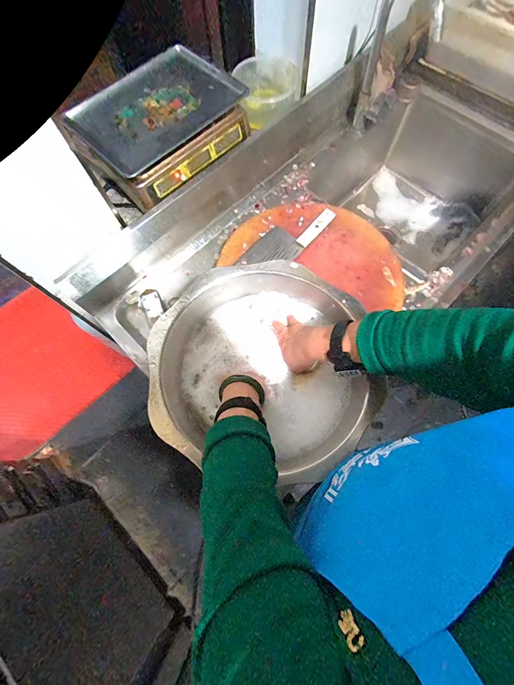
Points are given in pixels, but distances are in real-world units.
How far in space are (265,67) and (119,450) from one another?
1.516m

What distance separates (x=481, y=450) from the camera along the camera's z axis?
215mm

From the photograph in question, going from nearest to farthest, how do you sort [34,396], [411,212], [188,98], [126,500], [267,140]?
[188,98]
[267,140]
[411,212]
[126,500]
[34,396]

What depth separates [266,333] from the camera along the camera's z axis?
0.586 metres

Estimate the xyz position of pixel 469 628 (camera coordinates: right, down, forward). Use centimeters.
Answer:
(10.1, 13.7, 14.2)

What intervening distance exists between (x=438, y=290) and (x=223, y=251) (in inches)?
20.04

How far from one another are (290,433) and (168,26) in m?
1.126

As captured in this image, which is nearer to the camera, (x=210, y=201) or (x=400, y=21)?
(x=210, y=201)

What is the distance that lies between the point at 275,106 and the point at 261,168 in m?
0.144

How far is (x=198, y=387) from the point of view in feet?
1.804

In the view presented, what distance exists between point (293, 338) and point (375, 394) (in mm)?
164

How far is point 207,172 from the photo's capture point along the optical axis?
69.9 cm

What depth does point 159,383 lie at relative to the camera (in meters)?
0.482

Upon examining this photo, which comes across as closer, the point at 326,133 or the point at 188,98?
the point at 188,98

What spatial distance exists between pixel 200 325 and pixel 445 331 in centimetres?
40.6

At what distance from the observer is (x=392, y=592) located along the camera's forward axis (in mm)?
172

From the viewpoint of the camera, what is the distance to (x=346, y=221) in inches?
28.14

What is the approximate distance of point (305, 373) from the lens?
0.545m

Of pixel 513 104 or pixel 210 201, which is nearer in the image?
pixel 210 201

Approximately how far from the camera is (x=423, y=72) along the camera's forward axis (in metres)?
0.909

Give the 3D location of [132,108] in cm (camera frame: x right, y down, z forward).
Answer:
(-27.9, -52.7, 66.8)

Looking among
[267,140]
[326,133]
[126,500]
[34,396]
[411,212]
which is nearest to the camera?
[267,140]

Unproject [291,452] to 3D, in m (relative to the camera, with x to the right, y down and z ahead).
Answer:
(0.056, 0.175, 0.476)
